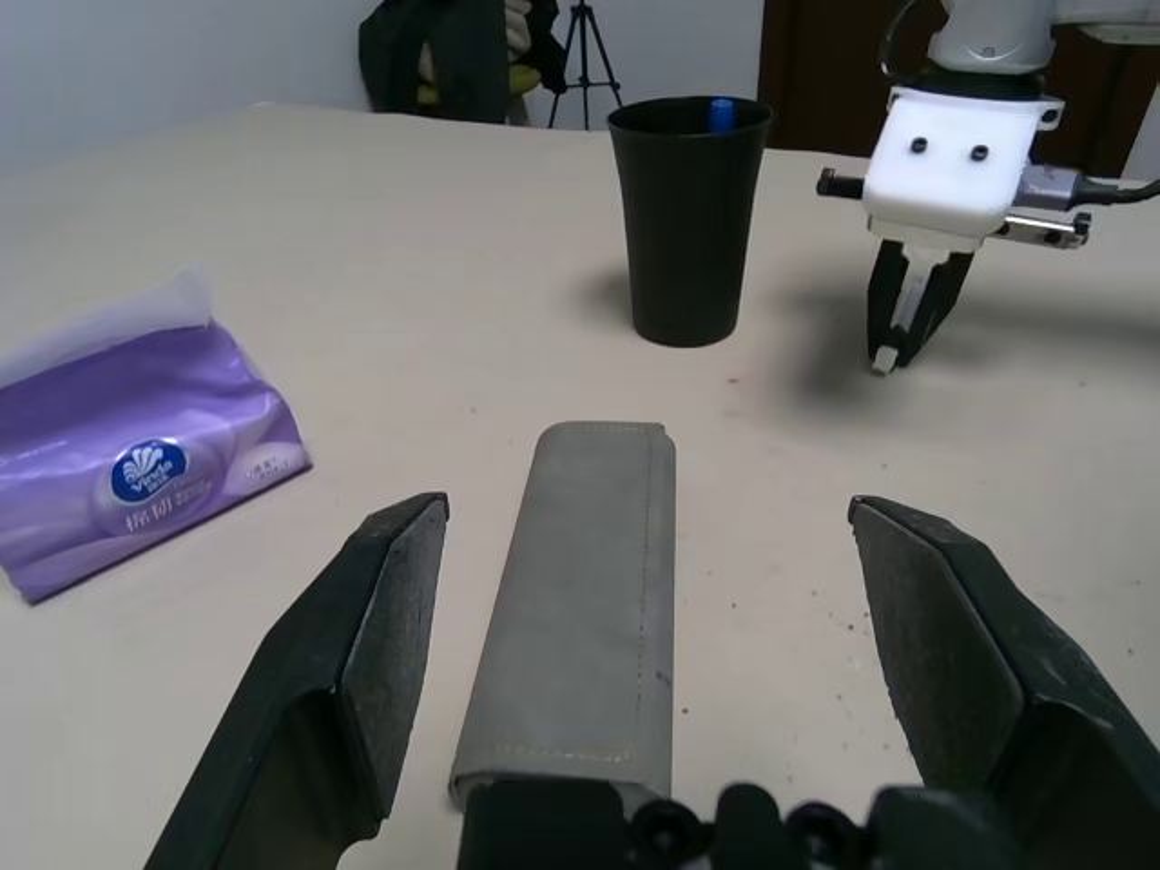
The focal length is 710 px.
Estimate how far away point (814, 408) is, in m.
0.338
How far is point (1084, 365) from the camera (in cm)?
35.2
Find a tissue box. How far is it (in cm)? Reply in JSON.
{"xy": [142, 425], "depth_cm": 26.8}
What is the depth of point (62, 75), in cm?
118.4
